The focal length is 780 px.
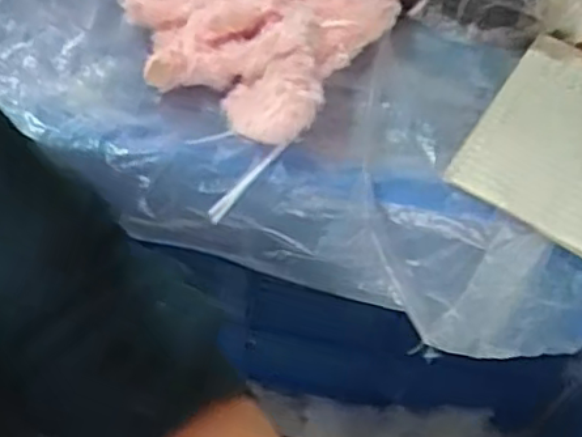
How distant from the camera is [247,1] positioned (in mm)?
640

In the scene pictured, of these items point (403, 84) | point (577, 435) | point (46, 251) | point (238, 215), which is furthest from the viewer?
point (577, 435)

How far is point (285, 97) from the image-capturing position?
0.588 metres

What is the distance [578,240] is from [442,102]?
0.519ft

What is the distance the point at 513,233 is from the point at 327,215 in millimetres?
143

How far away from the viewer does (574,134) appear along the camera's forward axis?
2.120 ft

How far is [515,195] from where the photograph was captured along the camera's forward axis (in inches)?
23.76

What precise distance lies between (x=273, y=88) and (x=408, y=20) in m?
0.175

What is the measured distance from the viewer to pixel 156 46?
2.087 feet

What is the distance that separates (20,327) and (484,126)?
0.435 metres

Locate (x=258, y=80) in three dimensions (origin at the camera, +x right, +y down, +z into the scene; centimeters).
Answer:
(-2.6, -10.8, 61.5)

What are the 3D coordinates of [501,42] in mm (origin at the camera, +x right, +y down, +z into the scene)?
(183, -153, 697)

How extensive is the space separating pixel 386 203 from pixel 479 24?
0.198 metres

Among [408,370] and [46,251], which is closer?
[46,251]

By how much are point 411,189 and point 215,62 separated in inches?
7.29

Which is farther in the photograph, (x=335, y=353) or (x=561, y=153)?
(x=335, y=353)

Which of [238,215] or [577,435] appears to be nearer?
[238,215]

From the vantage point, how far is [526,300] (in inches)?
23.87

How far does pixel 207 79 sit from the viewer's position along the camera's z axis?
63.9cm

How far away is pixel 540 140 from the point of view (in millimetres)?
641

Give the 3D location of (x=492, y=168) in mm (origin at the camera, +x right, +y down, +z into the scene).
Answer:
(157, -39, 622)

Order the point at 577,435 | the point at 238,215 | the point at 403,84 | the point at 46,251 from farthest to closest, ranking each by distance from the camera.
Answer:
the point at 577,435 → the point at 403,84 → the point at 238,215 → the point at 46,251

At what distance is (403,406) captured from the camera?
921 mm
